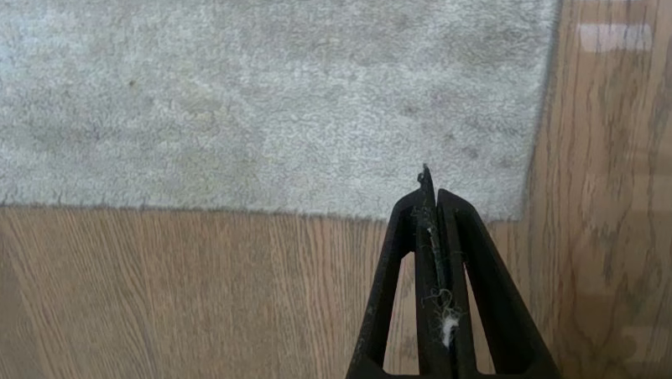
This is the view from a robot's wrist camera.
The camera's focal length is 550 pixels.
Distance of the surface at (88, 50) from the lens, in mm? approximately 467 millimeters
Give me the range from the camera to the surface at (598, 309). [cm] approximately 50.6 centimeters
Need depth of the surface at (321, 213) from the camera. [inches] approximately 18.9 inches
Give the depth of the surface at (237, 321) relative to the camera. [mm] approximately 549 millimeters
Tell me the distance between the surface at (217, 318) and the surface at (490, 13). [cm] approximately 37.9 centimeters
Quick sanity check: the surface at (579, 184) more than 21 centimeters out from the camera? yes
